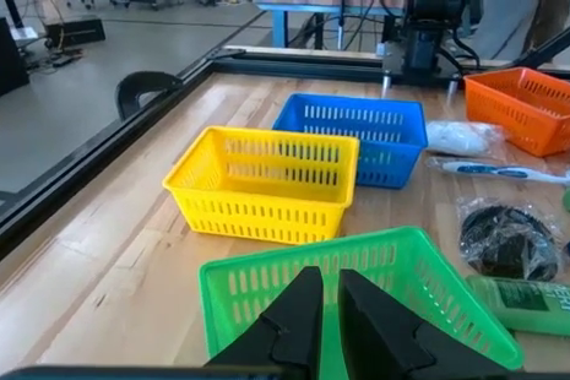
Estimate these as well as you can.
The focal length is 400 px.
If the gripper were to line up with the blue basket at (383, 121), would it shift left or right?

Right.

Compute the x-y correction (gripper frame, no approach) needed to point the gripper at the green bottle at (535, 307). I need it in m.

Right 0.15 meters / down 0.09 meters.

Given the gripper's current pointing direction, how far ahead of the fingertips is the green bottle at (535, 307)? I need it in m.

0.14 meters.

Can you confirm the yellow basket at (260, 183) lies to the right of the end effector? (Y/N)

N.

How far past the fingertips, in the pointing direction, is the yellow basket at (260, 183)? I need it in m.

0.33 meters.

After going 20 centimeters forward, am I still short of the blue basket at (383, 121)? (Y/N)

Y.

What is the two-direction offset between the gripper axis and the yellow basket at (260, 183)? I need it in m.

Left 0.05 meters / down 0.05 meters.

